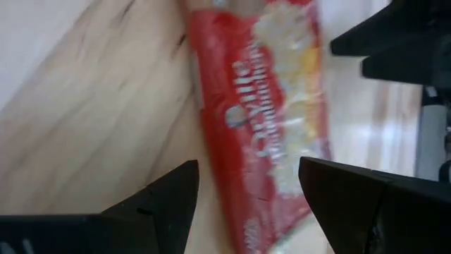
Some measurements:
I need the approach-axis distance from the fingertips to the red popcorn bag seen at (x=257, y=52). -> I'd say 1.1 cm.
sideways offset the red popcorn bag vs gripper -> That's 0.3 cm right.
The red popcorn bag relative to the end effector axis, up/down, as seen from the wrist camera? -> Estimate: 5.3 cm up.
